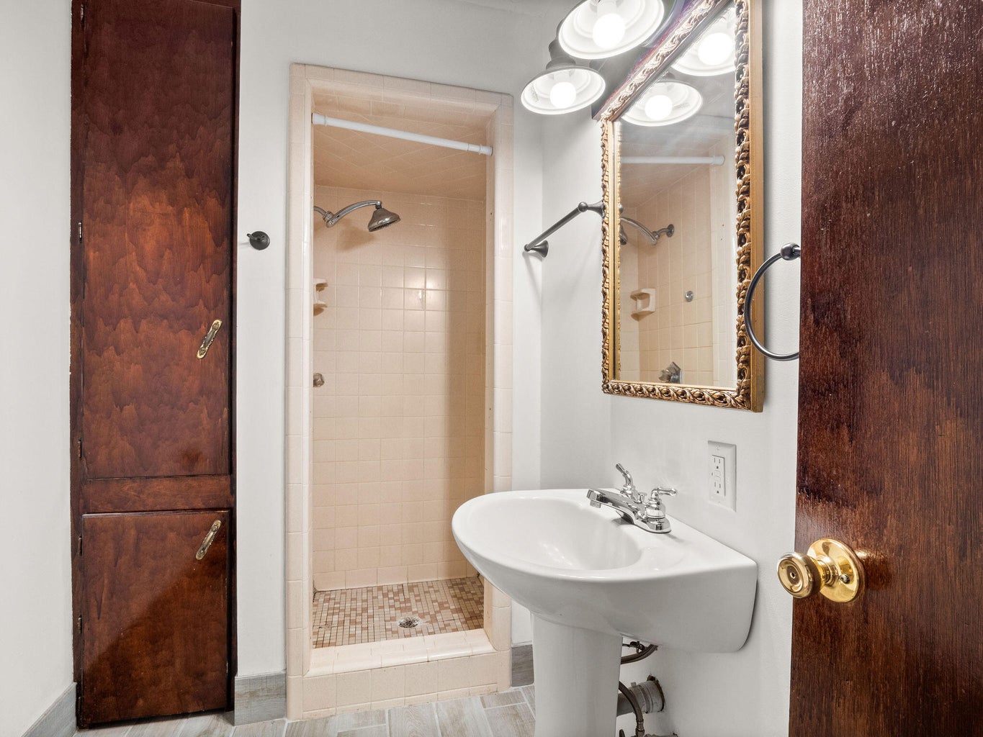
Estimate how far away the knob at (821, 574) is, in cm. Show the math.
Edge pixels: (777, 571), (864, 572)
Real span ≈ 9.8 cm
Apparent span = √((864 − 777)² + (572 − 571)²) = 87 px
Focal length ≈ 450 px
Distance from the camera = focal length × real span / apparent span = 450 × 9.8 / 87 = 50.7 cm
